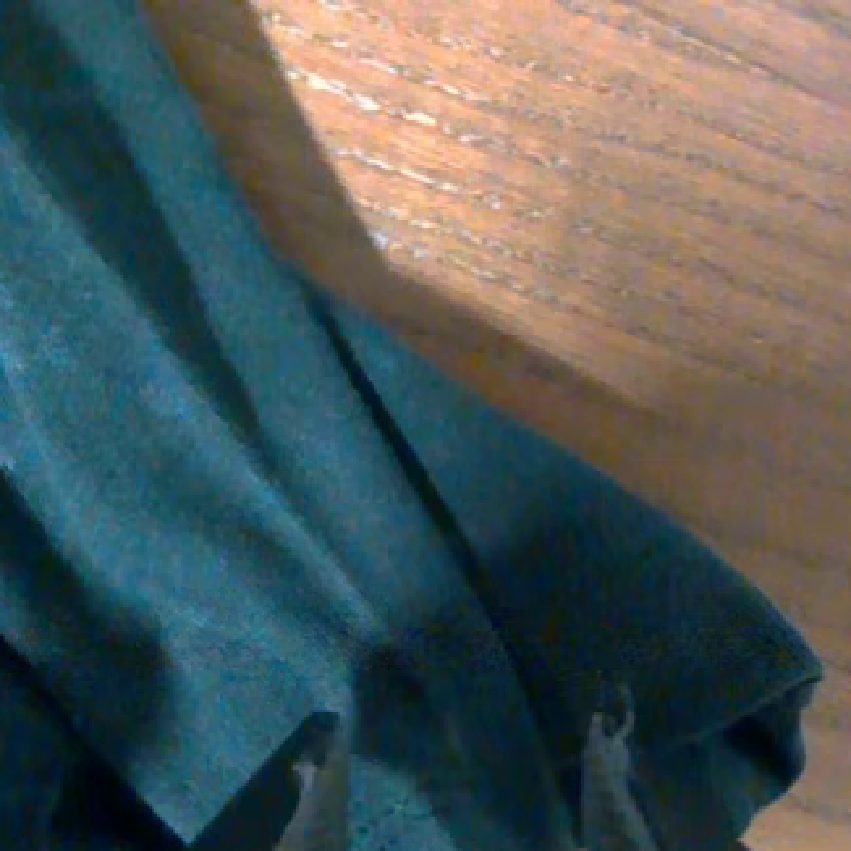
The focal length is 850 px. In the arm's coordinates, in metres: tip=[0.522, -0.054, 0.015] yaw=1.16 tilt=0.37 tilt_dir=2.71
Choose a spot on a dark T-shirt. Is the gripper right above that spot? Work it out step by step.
Dark T-shirt: at (79, 514)
Spot straight below the gripper: (461, 766)
Offset right in the picture ≈ -0.043 m
Offset up in the picture ≈ 0.029 m
Picture right, in the arm's axes = (cos(yaw), sin(yaw)) = (cos(1.16), sin(1.16)) = (0.399, 0.917)
Picture up, in the arm's axes = (-sin(yaw), cos(yaw)) = (-0.917, 0.399)
Move = offset right × picture right + offset up × picture up = -0.043 × (0.399, 0.917) + 0.029 × (-0.917, 0.399) = (-0.044, -0.028) m
New position = tip + move = (0.522, -0.054) + (-0.044, -0.028) = (0.478, -0.082) m
Length of the move = √((-0.044)² + (-0.028)²) = 0.052 m
Lined up (within 0.02 m)? 0.052 ≥ 0.02, so no
